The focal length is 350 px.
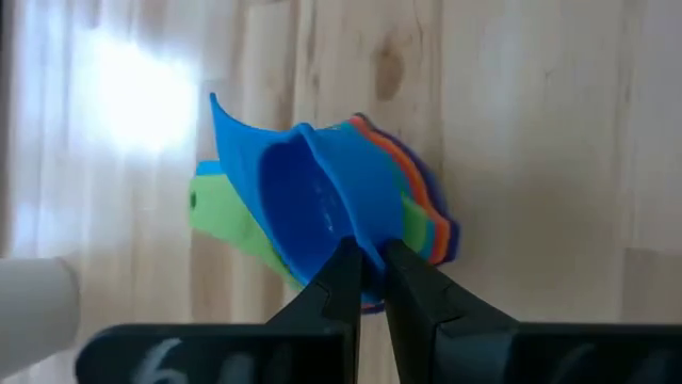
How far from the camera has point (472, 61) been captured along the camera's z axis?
0.19m

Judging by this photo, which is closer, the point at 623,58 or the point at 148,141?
the point at 623,58

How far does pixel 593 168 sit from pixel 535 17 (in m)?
0.08

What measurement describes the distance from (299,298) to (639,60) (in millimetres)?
188

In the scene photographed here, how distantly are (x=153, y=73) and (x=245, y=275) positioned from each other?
19.1cm

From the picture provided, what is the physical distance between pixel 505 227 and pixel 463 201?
0.082 feet

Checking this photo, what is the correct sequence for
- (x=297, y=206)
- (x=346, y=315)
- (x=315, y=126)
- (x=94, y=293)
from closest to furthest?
(x=346, y=315)
(x=297, y=206)
(x=315, y=126)
(x=94, y=293)

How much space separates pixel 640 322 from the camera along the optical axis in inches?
6.06

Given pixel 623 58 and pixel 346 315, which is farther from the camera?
pixel 623 58

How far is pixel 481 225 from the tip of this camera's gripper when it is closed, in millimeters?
96

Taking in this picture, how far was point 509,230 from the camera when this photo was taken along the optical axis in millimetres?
177

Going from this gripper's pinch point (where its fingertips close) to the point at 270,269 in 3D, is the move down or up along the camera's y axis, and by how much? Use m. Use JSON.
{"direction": "down", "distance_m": 0.032}

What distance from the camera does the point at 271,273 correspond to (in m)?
0.24

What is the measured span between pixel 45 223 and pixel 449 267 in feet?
1.32

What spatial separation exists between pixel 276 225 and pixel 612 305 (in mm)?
158

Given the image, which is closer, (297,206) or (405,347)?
(405,347)

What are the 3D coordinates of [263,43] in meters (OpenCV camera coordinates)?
(-0.056, -0.108, 0.244)

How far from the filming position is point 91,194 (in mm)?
323

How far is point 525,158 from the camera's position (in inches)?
6.86

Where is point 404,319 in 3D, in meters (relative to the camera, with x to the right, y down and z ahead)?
(0.013, 0.027, 0.076)

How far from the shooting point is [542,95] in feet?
0.56

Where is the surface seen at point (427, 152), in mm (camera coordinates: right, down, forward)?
(48, -24, 195)

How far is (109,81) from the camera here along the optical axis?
1.036ft

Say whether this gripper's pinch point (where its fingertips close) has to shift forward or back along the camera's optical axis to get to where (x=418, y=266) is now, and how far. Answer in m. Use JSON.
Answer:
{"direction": "back", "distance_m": 0.026}

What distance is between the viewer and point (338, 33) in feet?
0.72

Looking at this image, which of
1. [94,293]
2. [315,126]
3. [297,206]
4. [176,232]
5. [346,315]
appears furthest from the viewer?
[94,293]

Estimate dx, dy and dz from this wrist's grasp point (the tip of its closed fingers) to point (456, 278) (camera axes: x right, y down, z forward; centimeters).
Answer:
(5.1, 2.6, 7.7)
